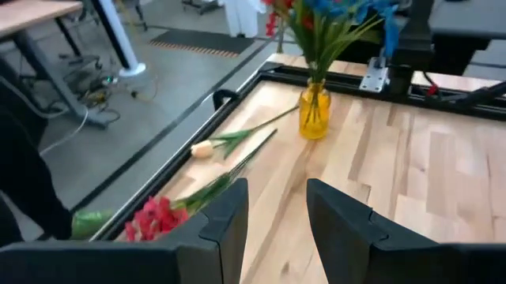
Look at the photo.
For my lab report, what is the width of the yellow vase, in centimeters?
5.9cm

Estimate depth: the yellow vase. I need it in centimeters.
50.3cm

